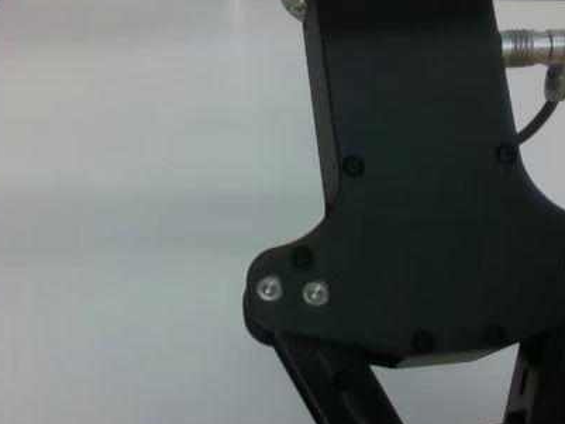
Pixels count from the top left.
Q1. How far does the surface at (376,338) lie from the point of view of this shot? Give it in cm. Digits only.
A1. 18.3

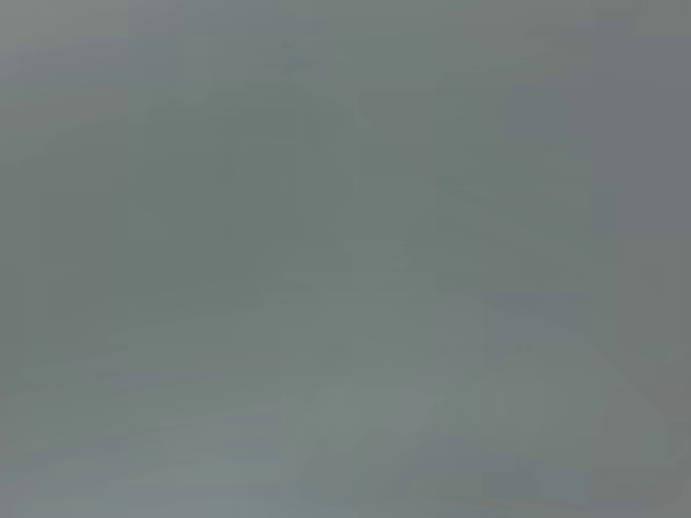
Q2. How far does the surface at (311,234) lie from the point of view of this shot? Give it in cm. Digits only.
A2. 23.9

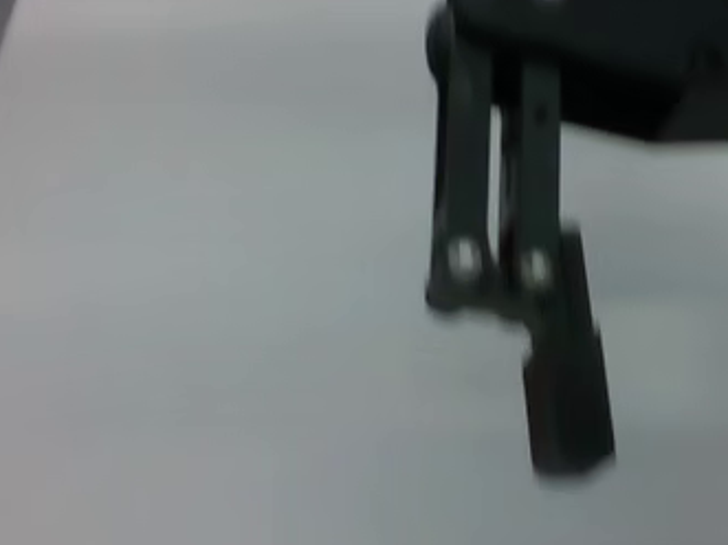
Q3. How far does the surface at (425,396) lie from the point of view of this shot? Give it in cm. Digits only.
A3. 39.9

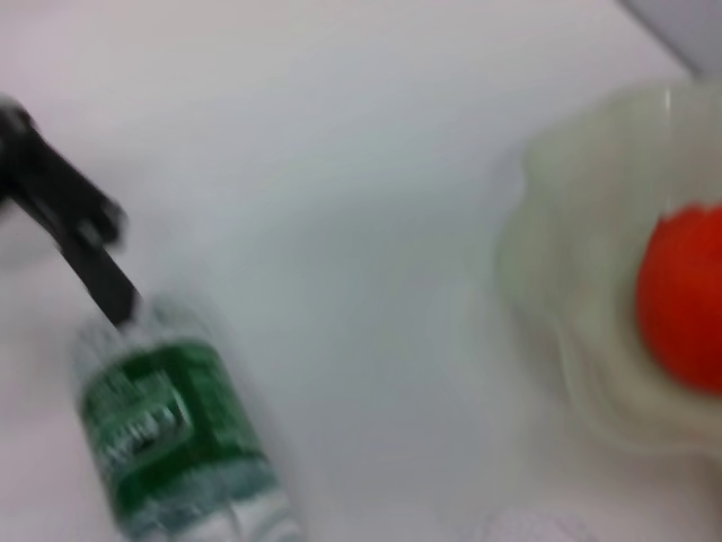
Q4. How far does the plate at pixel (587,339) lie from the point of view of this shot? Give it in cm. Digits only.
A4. 33.4

